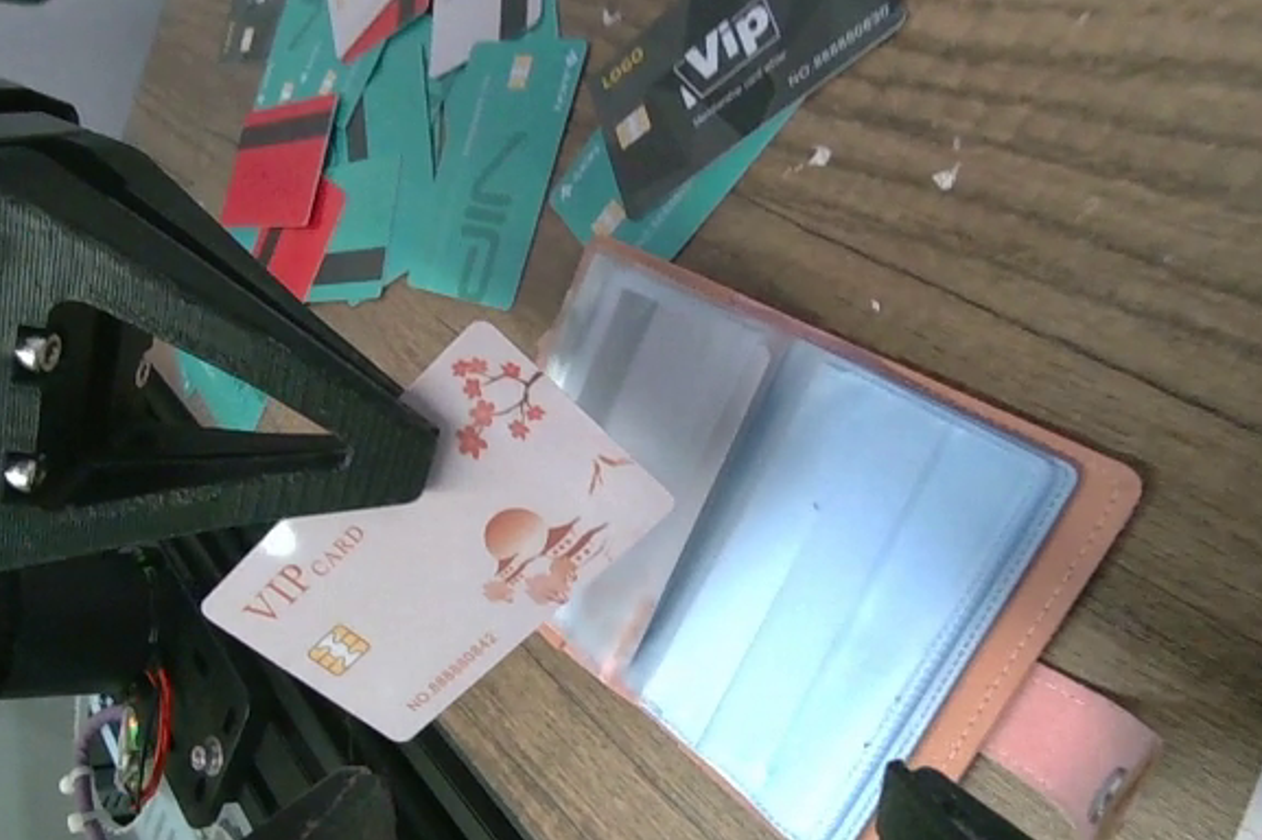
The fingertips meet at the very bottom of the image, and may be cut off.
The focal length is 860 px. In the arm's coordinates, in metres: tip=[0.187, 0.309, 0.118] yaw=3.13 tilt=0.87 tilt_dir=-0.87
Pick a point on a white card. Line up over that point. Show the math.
White card: pixel (390, 609)
Where the gripper would land: (933, 754)
Offset right in the image ~ -0.086 m
Offset up in the image ~ 0.028 m
Image right, in the arm's axes = (cos(yaw), sin(yaw)) = (cos(3.13), sin(3.13)) = (-1.000, 0.012)
Image up, in the arm's axes = (-sin(yaw), cos(yaw)) = (-0.012, -1.000)
Move = offset right * image right + offset up * image up = -0.086 * (-1.000, 0.012) + 0.028 * (-0.012, -1.000) = (0.086, -0.029) m
New position = tip + move = (0.187, 0.309) + (0.086, -0.029) = (0.273, 0.280) m
Distance to move = sqrt(0.086**2 + (-0.029)**2) = 0.091 m
Already lined up (within 0.02 m)? 0.091 >= 0.02, so no
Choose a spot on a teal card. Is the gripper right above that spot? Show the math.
Teal card: pixel (521, 84)
Where the gripper would land: (933, 754)
Offset right in the image ~ -0.118 m
Offset up in the image ~ 0.203 m
Image right, in the arm's axes = (cos(yaw), sin(yaw)) = (cos(3.13), sin(3.13)) = (-1.000, 0.012)
Image up, in the arm's axes = (-sin(yaw), cos(yaw)) = (-0.012, -1.000)
Move = offset right * image right + offset up * image up = -0.118 * (-1.000, 0.012) + 0.203 * (-0.012, -1.000) = (0.116, -0.204) m
New position = tip + move = (0.187, 0.309) + (0.116, -0.204) = (0.303, 0.105) m
Distance to move = sqrt(0.116**2 + (-0.204)**2) = 0.235 m
Lined up (within 0.02 m)? 0.235 >= 0.02, so no
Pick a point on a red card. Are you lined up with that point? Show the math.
Red card: pixel (283, 145)
Where the gripper would land: (933, 754)
Offset right in the image ~ -0.262 m
Offset up in the image ~ 0.238 m
Image right, in the arm's axes = (cos(yaw), sin(yaw)) = (cos(3.13), sin(3.13)) = (-1.000, 0.012)
Image up, in the arm's axes = (-sin(yaw), cos(yaw)) = (-0.012, -1.000)
Move = offset right * image right + offset up * image up = -0.262 * (-1.000, 0.012) + 0.238 * (-0.012, -1.000) = (0.259, -0.241) m
New position = tip + move = (0.187, 0.309) + (0.259, -0.241) = (0.446, 0.068) m
Distance to move = sqrt(0.259**2 + (-0.241)**2) = 0.354 m
Lined up (within 0.02 m)? 0.354 >= 0.02, so no
